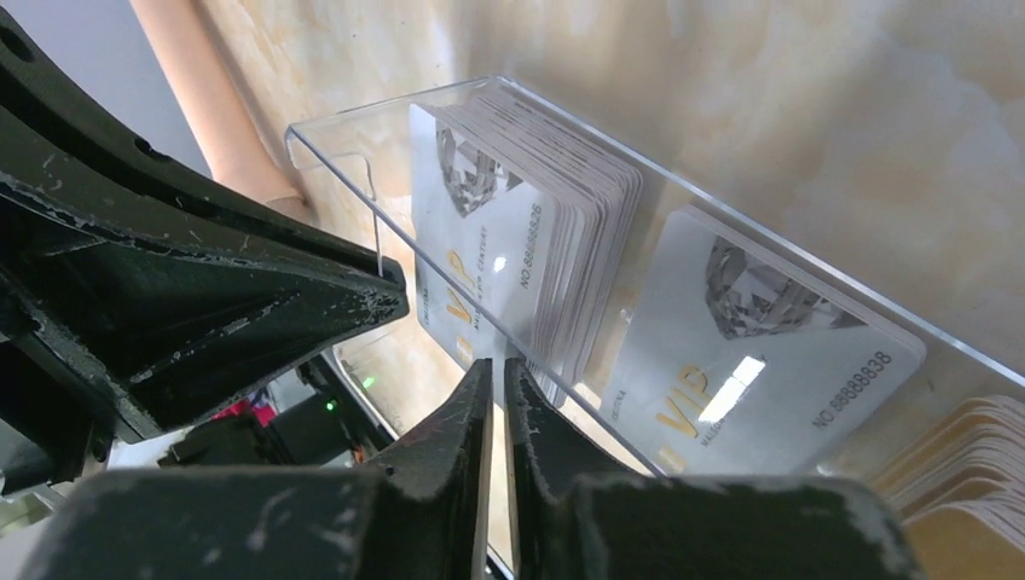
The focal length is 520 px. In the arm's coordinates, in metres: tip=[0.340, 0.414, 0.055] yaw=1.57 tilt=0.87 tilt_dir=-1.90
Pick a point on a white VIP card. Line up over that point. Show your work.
White VIP card: pixel (763, 363)
Spot straight below the gripper: (581, 315)
Gap right in the picture ≈ 0.058 m
Gap up in the picture ≈ 0.025 m, ignoring height (the point only appears below the landing spot because of the viewpoint)
Picture right, in the arm's axes = (cos(yaw), sin(yaw)) = (cos(1.57), sin(1.57)) = (0.001, 1.000)
Picture up, in the arm's axes = (-sin(yaw), cos(yaw)) = (-1.000, 0.001)
Move = gap right × picture right + gap up × picture up = 0.058 × (0.001, 1.000) + 0.025 × (-1.000, 0.001) = (-0.025, 0.058) m
Goal = tip + move = (0.340, 0.414) + (-0.025, 0.058) = (0.315, 0.472) m
Distance to move = √((-0.025)² + 0.058²) = 0.063 m
Lined up before moving (within 0.02 m)? 0.063 ≥ 0.02, so no
